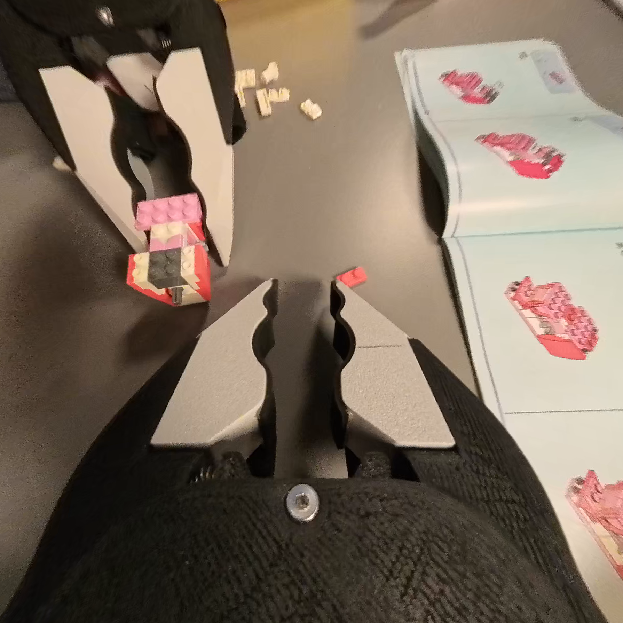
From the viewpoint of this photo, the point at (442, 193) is 18.7 centimeters away.
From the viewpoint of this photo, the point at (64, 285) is 17.1 centimeters away.
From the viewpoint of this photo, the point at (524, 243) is 16.7 centimeters away.
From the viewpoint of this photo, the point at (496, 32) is 24.3 centimeters away.
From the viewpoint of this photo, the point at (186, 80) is 13.0 centimeters away.
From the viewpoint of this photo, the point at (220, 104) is 13.5 centimeters away.
